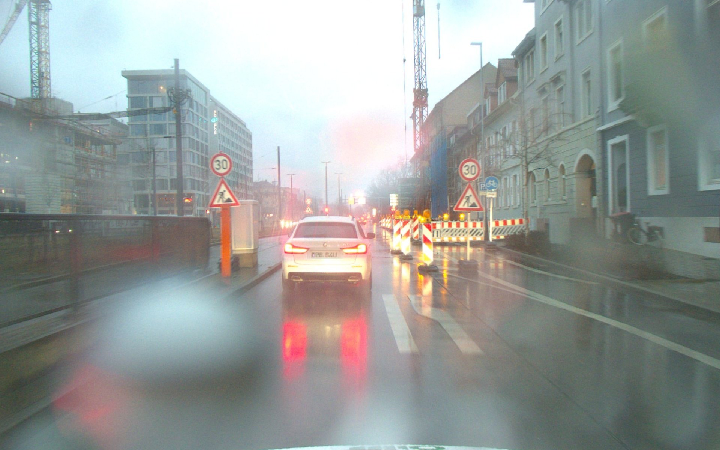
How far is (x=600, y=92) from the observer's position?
26.6 metres

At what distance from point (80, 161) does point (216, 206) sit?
2167 centimetres

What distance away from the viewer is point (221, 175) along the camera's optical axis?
15742 millimetres

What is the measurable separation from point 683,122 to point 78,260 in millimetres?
19199

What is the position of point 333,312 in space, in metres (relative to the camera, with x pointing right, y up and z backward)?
(-0.59, -1.59, -11.11)

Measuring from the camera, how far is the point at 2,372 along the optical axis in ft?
14.8

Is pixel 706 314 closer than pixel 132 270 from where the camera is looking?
No

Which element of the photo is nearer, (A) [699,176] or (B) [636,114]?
(A) [699,176]

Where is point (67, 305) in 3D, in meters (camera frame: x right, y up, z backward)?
(-2.89, -0.77, -5.86)

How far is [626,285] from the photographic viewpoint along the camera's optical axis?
13253 mm

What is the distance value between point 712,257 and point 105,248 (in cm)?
1696

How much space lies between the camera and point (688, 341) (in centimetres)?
782

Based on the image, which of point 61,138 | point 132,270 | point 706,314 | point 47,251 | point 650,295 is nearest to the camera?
point 47,251

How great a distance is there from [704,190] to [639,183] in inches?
177

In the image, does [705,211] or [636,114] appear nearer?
[705,211]

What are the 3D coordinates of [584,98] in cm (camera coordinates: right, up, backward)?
(1041, 557, -2879)

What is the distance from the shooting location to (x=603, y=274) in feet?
48.4

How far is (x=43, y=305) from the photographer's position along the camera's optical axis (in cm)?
537

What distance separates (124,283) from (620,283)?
1068 centimetres

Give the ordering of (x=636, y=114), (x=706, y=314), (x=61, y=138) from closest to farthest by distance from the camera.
(x=706, y=314)
(x=636, y=114)
(x=61, y=138)

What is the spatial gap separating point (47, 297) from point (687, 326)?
8.29 meters

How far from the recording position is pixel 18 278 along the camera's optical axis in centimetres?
509

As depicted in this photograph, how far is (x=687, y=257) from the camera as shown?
19679mm
